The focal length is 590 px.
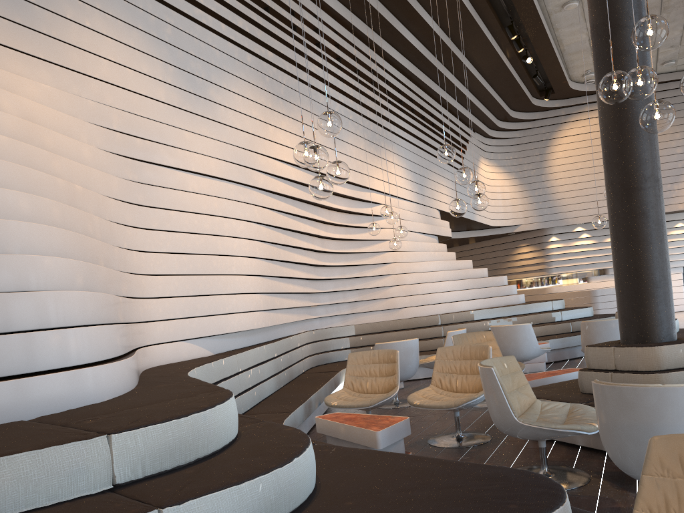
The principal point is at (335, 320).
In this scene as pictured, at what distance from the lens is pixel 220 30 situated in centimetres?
568

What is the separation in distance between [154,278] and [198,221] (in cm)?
78

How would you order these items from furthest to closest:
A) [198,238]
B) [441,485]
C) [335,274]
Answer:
[335,274], [198,238], [441,485]

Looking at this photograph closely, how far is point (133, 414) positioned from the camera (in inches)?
83.9

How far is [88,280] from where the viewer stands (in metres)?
3.25

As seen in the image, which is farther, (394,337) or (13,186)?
(394,337)

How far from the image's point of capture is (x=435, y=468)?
2289mm

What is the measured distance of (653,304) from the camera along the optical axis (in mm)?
4225

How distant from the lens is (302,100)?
7.01 metres

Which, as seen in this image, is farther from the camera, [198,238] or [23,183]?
[198,238]

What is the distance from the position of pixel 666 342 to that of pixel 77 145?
4.29 m

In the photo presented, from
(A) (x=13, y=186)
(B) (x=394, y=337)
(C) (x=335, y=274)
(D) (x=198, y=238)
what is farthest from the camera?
(B) (x=394, y=337)

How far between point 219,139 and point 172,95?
2.10ft

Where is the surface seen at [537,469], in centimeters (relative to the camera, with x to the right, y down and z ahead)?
(133, 98, 387)

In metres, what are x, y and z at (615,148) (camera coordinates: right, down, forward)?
(2.04, -1.25, 4.28)

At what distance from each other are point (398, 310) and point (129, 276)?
5.68 m

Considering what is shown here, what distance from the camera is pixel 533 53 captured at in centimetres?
1244

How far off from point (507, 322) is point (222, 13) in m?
6.28

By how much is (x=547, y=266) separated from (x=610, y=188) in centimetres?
1286

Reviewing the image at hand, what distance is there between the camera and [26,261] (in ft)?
8.90

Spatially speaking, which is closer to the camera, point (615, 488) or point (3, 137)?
point (3, 137)

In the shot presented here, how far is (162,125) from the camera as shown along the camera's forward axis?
4.85 metres

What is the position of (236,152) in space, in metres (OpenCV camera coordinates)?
(-0.96, -1.63, 5.74)
